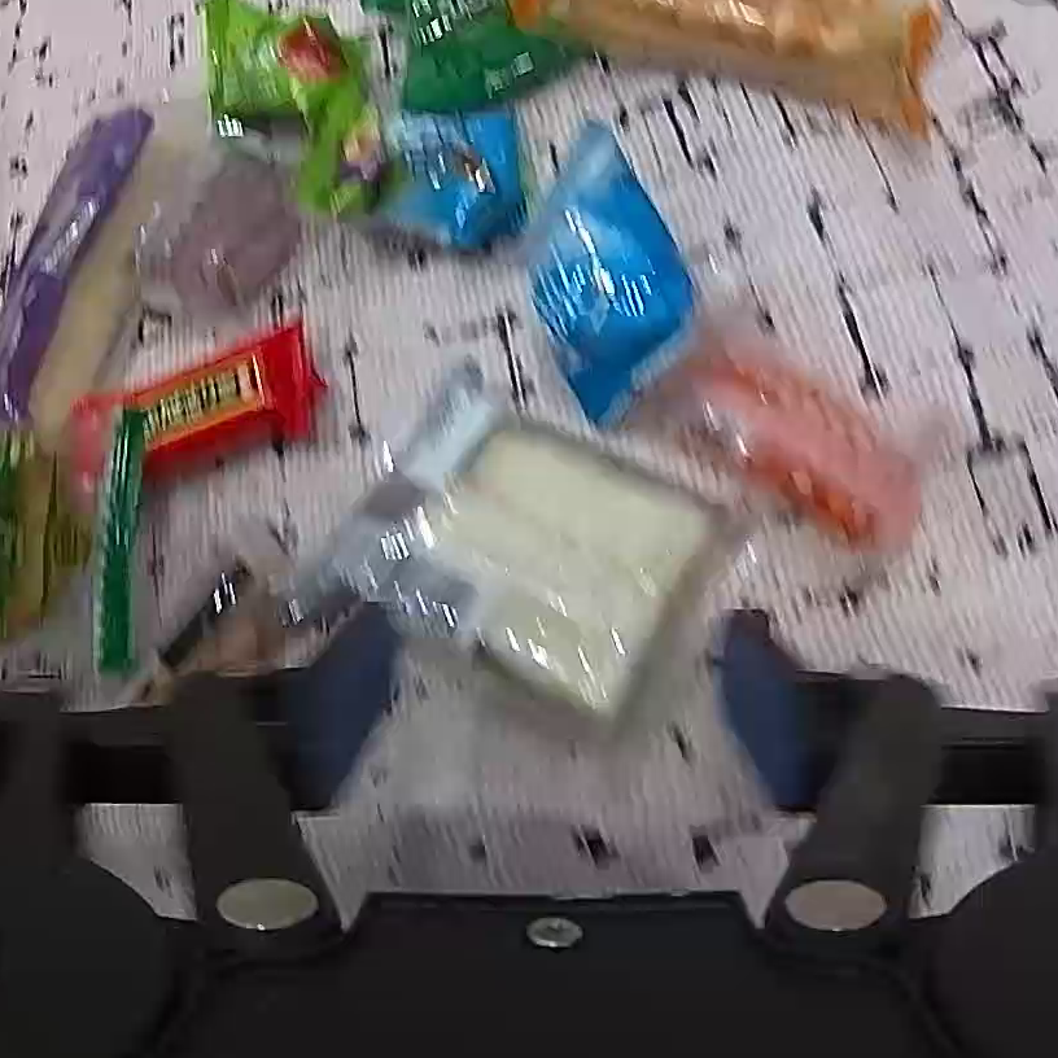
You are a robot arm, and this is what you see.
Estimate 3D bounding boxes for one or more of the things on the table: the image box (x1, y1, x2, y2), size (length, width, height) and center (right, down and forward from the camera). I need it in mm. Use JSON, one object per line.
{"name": "clear packaged white bread", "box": [285, 364, 734, 723], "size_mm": [71, 62, 22], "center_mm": [-5, 8, 194]}
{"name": "blue snack package", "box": [525, 122, 696, 427], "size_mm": [57, 32, 21], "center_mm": [17, -54, 205]}
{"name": "red snack package", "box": [66, 319, 325, 486], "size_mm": [68, 26, 16], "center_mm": [-82, -25, 227]}
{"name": "green snack package", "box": [293, 83, 390, 218], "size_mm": [45, 26, 20], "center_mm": [-48, -93, 233]}
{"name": "purple wrapped candy", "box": [137, 150, 301, 315], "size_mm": [44, 35, 20], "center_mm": [-79, -73, 237]}

